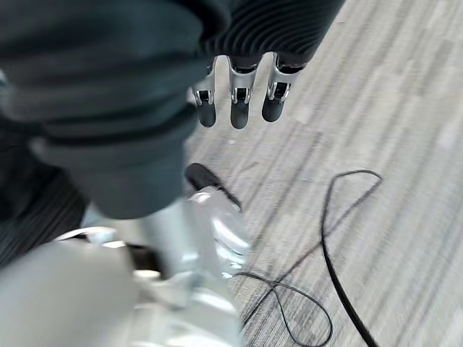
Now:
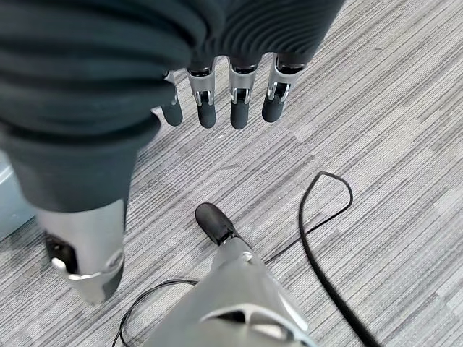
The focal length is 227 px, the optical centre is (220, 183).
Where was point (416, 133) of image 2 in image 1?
[401, 87]
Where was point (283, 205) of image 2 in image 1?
[309, 186]
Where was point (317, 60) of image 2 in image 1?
hidden
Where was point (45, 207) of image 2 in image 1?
moved
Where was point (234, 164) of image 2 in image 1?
[252, 162]
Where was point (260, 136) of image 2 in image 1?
[267, 129]
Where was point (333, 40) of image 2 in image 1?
hidden
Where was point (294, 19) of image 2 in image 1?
on the gripper
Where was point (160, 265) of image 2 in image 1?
hidden
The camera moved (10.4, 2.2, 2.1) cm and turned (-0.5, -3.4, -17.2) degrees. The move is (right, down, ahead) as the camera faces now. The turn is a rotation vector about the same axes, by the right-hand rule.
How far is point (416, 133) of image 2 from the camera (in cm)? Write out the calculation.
Same point in image 1: (401, 87)
Lens distortion: small
With the camera's turn undone = (401, 87) rotated by (0.5, 3.4, 17.2) degrees = (447, 143)
Disparity in x = 447 − 416 = 31 px
Pixels from centre = 447 − 220 = 227 px
Depth = (focal length × move right − pixels from centre × move ahead) ÷ disparity = (227 × 10.4 − 227 × 2.1) ÷ 31 = (2360.8 − 476.7) ÷ 31 = 1884.1 ÷ 31 = 60.8 cm
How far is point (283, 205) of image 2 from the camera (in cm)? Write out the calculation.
Same point in image 1: (309, 186)
Lens distortion: small
With the camera's turn undone = (309, 186) rotated by (0.5, 3.4, 17.2) degrees = (320, 213)
Disparity in x = 320 − 283 = 37 px
Pixels from centre = 320 − 220 = 100 px
Depth = (focal length × move right − pixels from centre × move ahead) ÷ disparity = (227 × 10.4 − 100 × 2.1) ÷ 37 = (2360.8 − 210) ÷ 37 = 2150.8 ÷ 37 = 58.1 cm
